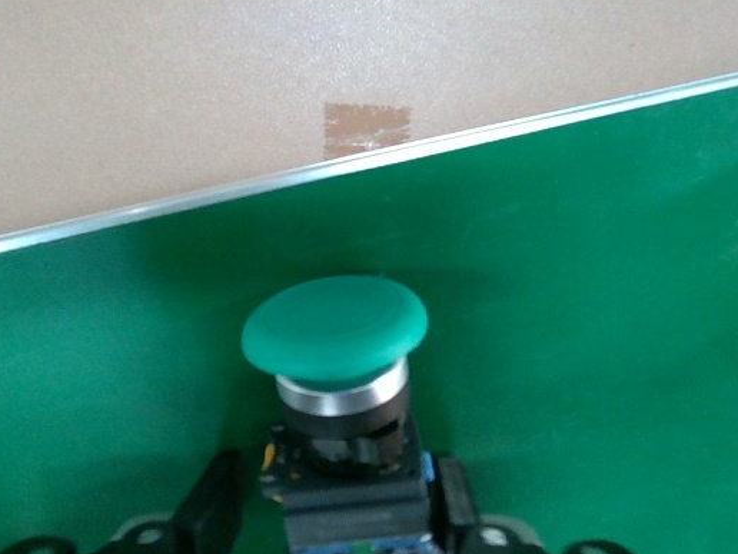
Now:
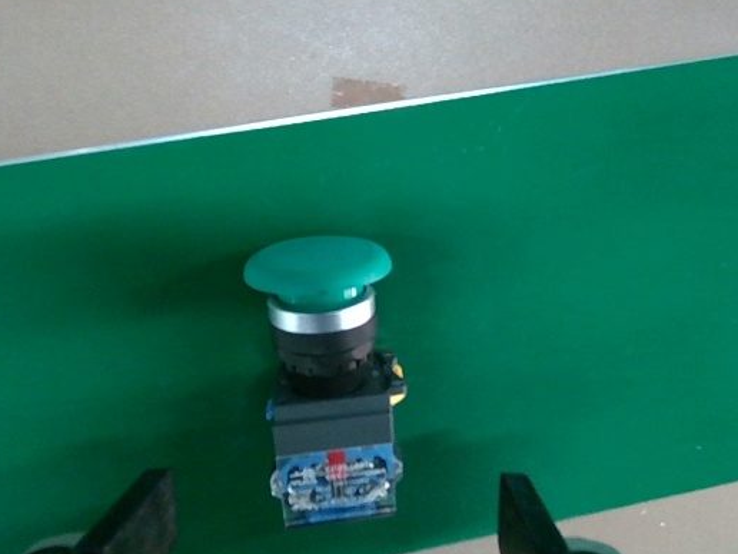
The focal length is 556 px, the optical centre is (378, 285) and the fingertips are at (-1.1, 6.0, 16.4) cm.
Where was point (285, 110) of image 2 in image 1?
[273, 148]
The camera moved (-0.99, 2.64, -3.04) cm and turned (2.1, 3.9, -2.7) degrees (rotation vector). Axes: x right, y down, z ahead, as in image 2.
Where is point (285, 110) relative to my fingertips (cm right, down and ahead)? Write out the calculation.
Match in image 1: (273, 148)
Lens distortion: small
Corrected for the turn = (273, 148) rotated by (-2.1, -3.9, 2.7) degrees = (241, 162)
Disparity in y = 162 − 110 = 52 px
Pixels from centre = 162 − 285 = -123 px
Depth = (focal length × move down − pixels from centre × move ahead) ÷ disparity = (556 × 2.64 − (-123) × (-3.04)) ÷ 52 = (1467.84 − 373.92) ÷ 52 = 1093.92 ÷ 52 = 21.0 cm
Right of the camera = (x − centre x) × depth ÷ focal length = (285 − 378) × 21.0 ÷ 556 = -3.5 cm
Down from the camera = (y − centre y) × depth ÷ focal length = (110 − 285) × 21.0 ÷ 556 = -6.6 cm
From the fingertips = (right, down, depth) − fingertips = (-3.5, -6.6, 21.0) − (-1.1, 6.0, 16.4) = (-2.4, -12.6, 4.6) cm
Would closing now pinch that exact spot? no
